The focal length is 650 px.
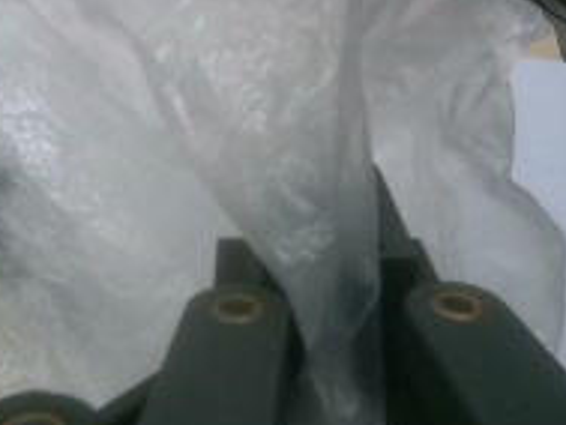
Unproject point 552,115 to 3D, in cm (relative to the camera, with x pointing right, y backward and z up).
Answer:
(14.2, -34.6, 5.2)

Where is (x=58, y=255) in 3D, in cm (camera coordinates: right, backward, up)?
(-5.6, -16.1, -1.1)

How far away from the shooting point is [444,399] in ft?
0.208

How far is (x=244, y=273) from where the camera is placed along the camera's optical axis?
0.272 ft

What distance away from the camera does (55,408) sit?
58mm

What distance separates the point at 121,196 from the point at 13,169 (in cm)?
2.9

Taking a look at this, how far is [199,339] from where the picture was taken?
0.221ft

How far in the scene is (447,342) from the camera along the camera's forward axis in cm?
6.8

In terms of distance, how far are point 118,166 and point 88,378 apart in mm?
52

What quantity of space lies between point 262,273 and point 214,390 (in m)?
0.025

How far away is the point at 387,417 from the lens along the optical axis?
8.1 cm

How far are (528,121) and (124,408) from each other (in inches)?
12.57

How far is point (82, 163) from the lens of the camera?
0.531ft

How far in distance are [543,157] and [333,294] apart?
272mm

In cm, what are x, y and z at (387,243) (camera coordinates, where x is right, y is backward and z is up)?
(1.3, -8.4, -0.4)

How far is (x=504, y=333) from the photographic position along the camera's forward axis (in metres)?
0.069

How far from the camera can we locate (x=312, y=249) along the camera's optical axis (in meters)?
0.084
